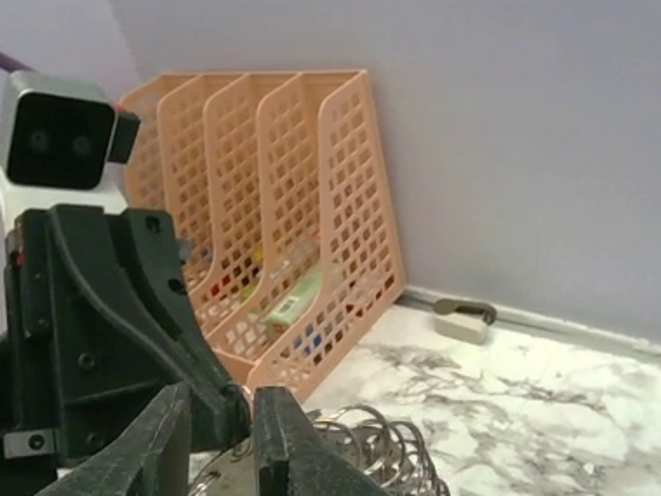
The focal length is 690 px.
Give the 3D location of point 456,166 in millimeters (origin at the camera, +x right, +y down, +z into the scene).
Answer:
(127, -82, 731)

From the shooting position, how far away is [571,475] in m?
0.58

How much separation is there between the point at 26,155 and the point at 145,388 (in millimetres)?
115

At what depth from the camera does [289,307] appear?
30.36 inches

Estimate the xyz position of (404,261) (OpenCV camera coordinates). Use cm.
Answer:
(8.7, 1.8, 84.3)

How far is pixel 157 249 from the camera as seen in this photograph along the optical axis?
0.27 m

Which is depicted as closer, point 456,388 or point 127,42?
point 456,388

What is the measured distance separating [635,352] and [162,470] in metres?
0.68

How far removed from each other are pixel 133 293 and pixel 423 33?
50.6cm

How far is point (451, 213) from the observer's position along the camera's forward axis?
766 millimetres

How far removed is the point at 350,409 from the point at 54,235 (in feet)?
1.62

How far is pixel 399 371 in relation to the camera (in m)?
0.73

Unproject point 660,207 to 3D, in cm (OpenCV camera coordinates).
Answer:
(28.6, -3.3, 63.6)

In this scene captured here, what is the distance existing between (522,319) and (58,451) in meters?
0.61

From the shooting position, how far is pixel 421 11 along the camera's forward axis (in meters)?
0.66

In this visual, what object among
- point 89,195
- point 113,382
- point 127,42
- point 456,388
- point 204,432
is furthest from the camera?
point 127,42

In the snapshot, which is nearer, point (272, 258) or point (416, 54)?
point (416, 54)

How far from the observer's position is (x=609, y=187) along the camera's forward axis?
2.137 ft

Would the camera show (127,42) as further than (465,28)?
Yes

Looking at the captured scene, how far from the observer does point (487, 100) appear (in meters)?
0.67

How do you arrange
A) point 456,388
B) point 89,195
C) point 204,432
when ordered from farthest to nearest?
1. point 456,388
2. point 89,195
3. point 204,432

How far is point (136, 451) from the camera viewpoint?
0.10 metres

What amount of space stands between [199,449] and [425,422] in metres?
0.50
